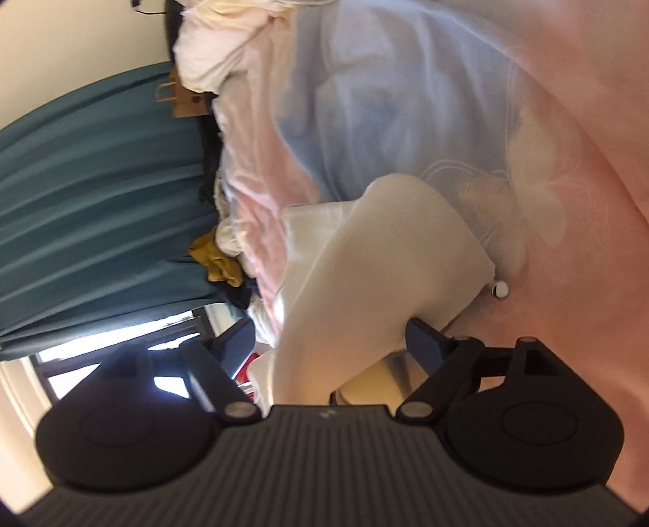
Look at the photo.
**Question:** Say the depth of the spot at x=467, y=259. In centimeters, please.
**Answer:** 13.0 cm

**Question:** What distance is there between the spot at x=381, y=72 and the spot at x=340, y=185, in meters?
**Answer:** 0.103 m

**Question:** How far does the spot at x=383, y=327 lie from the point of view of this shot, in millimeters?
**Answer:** 134 mm

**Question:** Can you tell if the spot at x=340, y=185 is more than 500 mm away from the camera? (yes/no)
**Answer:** No

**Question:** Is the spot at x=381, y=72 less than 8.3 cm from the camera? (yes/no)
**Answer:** No

